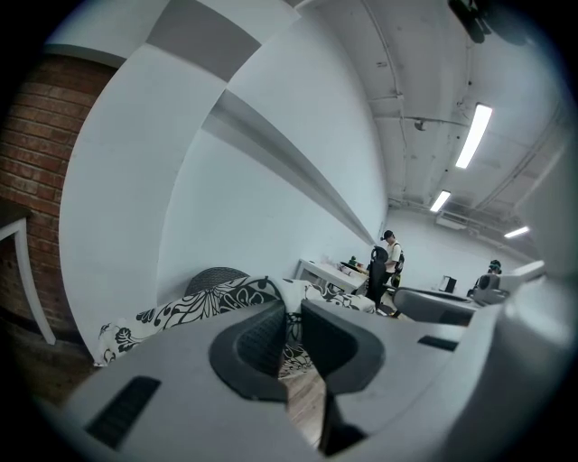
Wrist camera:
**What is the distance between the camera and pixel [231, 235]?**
approx. 31.1 inches

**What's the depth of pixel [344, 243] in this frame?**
approx. 87.7 inches

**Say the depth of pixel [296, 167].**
approx. 40.3 inches

